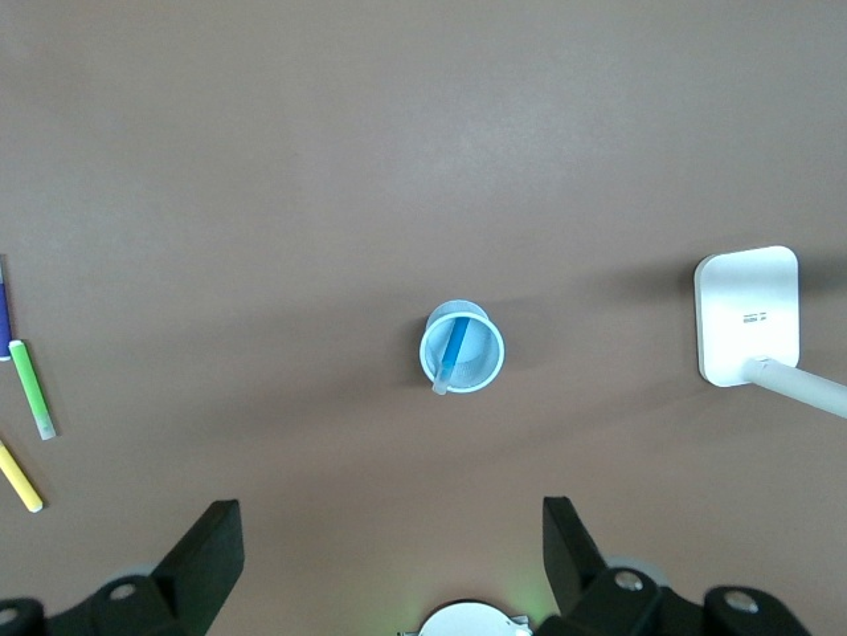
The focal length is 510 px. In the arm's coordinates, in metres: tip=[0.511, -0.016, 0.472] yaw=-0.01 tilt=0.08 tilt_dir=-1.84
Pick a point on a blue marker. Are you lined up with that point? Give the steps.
Blue marker: pixel (459, 325)
Spot straight below the gripper: (421, 293)
Error right in the image ≈ 0.044 m
Error up in the image ≈ -0.031 m
Image right, in the arm's axes = (cos(yaw), sin(yaw)) = (cos(-0.01), sin(-0.01)) = (1.000, -0.010)
Image up, in the arm's axes = (-sin(yaw), cos(yaw)) = (0.010, 1.000)
Move = error right × image right + error up × image up = 0.044 × (1.000, -0.010) + (-0.031) × (0.010, 1.000) = (0.044, -0.031) m
New position = tip + move = (0.511, -0.016) + (0.044, -0.031) = (0.555, -0.047) m
Length of the move = √(0.044² + (-0.031)²) = 0.054 m
Lined up (within 0.02 m)? 0.054 ≥ 0.02, so no
